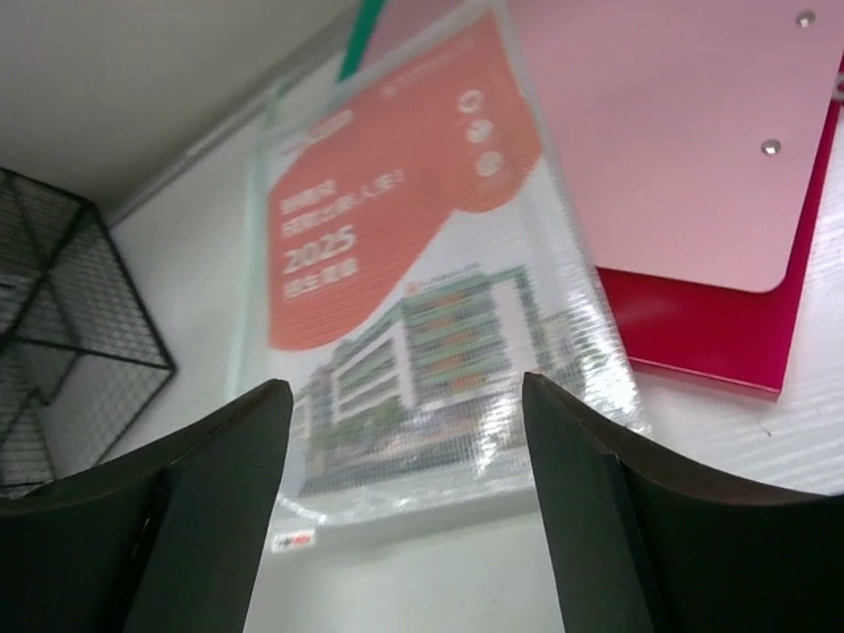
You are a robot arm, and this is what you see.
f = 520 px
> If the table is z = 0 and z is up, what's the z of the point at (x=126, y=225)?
Roughly 0.0 centimeters.
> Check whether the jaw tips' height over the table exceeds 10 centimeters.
Yes.
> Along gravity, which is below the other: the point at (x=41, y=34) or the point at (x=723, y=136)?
The point at (x=723, y=136).
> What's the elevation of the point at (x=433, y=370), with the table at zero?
Roughly 4.2 centimeters.
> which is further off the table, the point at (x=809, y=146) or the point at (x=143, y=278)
The point at (x=809, y=146).
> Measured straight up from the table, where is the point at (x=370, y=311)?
Roughly 4.2 centimeters.
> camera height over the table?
Roughly 30.3 centimeters.
